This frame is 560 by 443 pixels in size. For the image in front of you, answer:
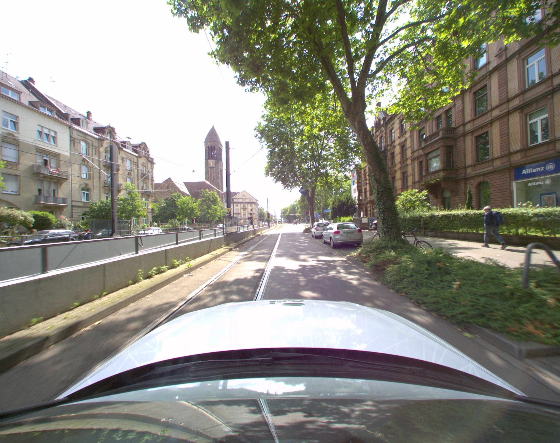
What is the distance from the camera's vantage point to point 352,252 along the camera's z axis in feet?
29.2

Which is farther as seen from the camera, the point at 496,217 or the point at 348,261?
the point at 496,217

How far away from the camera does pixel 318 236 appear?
20390 millimetres

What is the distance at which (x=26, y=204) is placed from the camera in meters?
24.8

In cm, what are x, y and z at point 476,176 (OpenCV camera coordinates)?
(1598, -354, 1734)

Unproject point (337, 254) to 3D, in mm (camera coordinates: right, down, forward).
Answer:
(2448, 1562, 9646)

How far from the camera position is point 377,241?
309 inches

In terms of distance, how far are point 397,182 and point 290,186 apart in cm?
1540

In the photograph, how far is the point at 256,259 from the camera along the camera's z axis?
869 cm

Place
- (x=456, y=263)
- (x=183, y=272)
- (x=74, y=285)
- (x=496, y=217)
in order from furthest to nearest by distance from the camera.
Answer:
1. (x=496, y=217)
2. (x=183, y=272)
3. (x=456, y=263)
4. (x=74, y=285)

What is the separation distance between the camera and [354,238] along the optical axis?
11.4m

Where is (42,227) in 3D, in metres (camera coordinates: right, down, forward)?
(-27.16, 0.77, 23.60)

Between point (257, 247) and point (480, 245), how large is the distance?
10886 mm

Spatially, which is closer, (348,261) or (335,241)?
(348,261)

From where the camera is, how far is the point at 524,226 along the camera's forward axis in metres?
8.98

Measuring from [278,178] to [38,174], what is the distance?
97.5ft

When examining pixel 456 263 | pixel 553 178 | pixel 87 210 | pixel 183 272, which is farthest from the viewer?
pixel 87 210

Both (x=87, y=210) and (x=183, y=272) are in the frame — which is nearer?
(x=183, y=272)

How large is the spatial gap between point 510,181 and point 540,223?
9323 mm

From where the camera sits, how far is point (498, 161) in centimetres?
1561

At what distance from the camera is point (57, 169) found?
93.6ft

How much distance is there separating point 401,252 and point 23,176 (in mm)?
39207

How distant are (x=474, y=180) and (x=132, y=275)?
2369 centimetres
